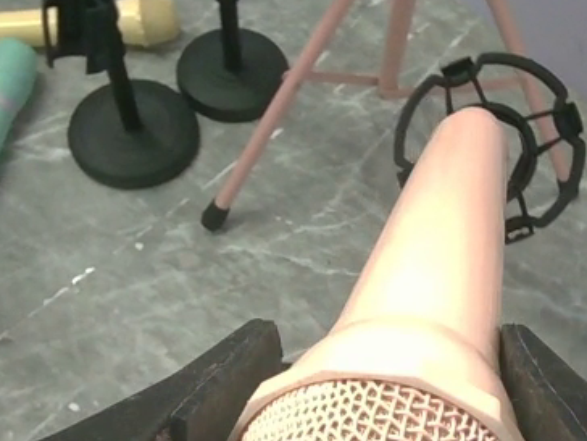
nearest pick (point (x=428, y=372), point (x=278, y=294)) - Point (x=428, y=372).
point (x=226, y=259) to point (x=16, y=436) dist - 8.2 inches.
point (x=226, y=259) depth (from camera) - 24.7 inches.
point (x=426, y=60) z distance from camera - 29.4 inches.
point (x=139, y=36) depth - 28.0 inches.
